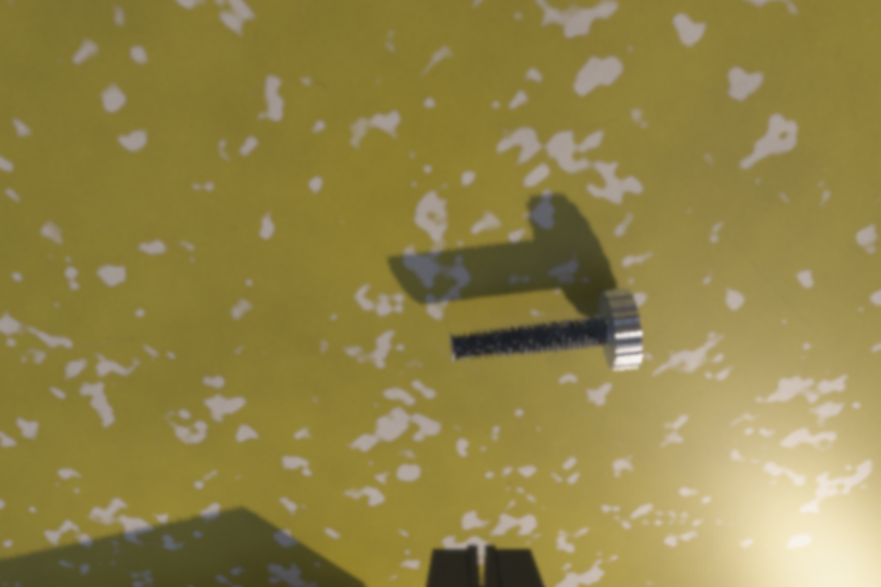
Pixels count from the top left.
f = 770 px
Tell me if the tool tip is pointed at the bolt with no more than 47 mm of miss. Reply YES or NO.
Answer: YES
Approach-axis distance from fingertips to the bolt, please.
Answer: 62 mm
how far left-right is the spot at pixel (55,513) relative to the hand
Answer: 116 mm to the left
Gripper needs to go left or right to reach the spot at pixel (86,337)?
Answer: left
